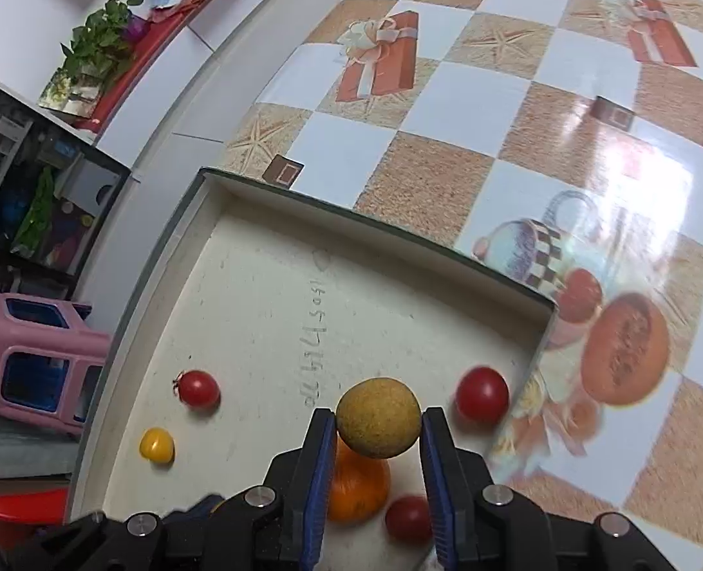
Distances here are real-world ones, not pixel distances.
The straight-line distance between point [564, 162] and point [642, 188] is 4.4 cm.
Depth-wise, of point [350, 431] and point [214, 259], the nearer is point [350, 431].
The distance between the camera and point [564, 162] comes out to 18.0 cm.
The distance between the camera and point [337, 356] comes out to 19.0 cm.
